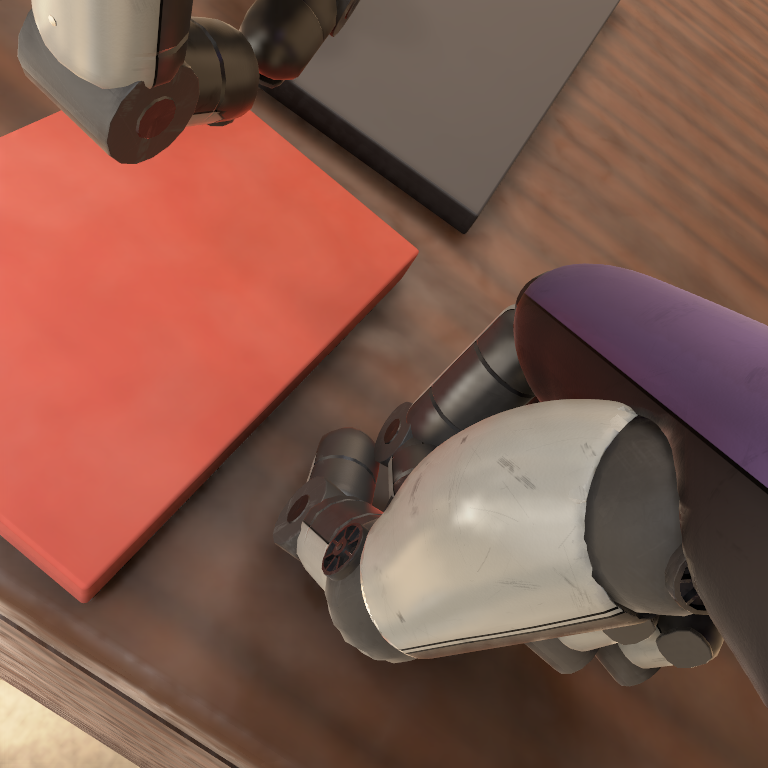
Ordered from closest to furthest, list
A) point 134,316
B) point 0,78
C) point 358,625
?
point 358,625
point 134,316
point 0,78

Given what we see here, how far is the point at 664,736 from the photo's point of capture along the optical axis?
0.286 m

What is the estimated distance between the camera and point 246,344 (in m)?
0.269

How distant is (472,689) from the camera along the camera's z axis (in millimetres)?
263

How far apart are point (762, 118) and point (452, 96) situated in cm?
41.5

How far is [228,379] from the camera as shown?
0.258 metres

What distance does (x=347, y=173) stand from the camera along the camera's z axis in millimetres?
378

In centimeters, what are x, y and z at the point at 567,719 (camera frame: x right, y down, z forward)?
(7.7, 14.1, 27.2)

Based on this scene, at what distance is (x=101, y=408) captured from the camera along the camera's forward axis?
0.233 meters

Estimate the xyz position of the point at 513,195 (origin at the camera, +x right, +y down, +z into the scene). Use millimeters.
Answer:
(86, -125, 431)

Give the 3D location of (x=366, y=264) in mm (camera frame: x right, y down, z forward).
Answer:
(-9, -58, 316)

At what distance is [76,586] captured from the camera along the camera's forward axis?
0.206 meters

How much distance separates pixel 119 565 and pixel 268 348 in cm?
10.1

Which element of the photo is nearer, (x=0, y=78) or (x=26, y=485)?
(x=26, y=485)

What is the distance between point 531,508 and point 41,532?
161 millimetres

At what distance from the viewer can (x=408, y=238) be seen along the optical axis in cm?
37.2

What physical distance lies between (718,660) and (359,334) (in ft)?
0.781

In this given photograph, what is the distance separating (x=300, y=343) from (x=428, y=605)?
0.502ft

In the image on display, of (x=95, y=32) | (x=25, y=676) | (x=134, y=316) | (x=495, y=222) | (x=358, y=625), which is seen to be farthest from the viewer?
(x=25, y=676)

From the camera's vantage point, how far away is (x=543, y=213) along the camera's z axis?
43.4cm

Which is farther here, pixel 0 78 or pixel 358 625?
pixel 0 78

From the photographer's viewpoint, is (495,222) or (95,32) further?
(495,222)

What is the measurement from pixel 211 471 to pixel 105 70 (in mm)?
153
